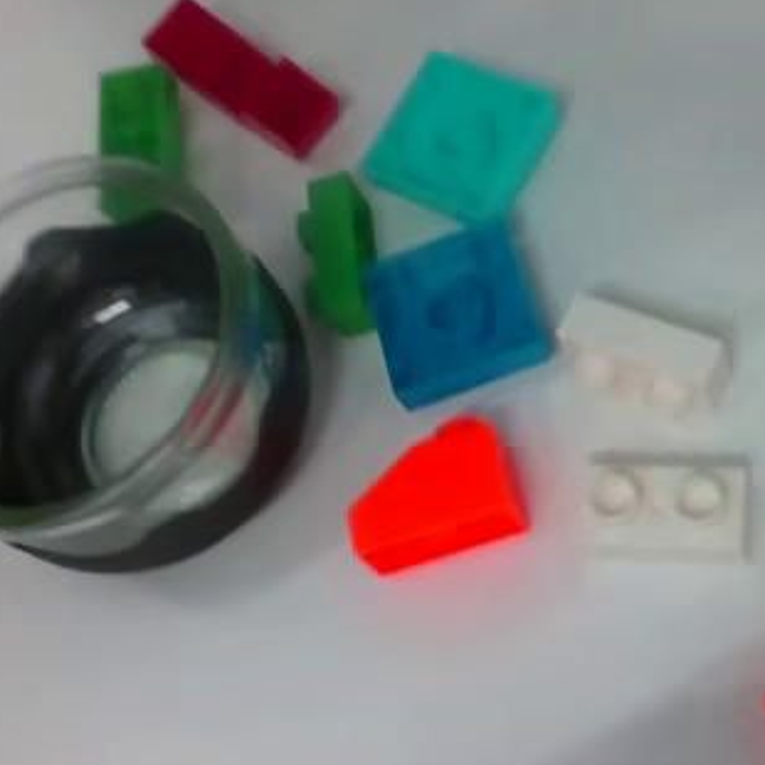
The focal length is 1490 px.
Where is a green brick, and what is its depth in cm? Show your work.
Position in the image: (334, 228)
Opposite edges: (335, 176), (335, 329)
Size in the image = 329 - 176 = 153 px
Physical size ≈ 3.3 cm
Depth = focal length × physical size / size in the image = 1490 × 3.3 / 153 = 32.1 cm
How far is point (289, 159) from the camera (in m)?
0.34
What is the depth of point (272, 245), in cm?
33.3
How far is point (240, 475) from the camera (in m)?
0.29
